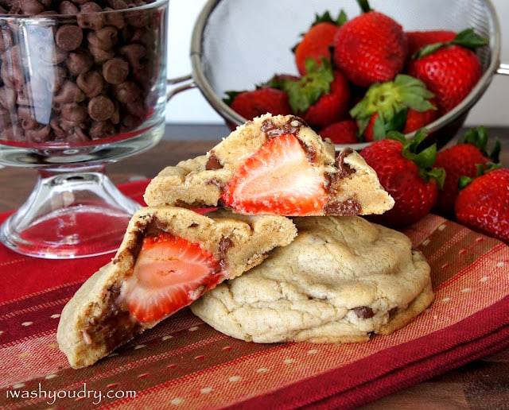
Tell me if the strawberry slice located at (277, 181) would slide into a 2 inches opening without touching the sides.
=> yes
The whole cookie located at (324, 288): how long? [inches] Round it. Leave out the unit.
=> 3
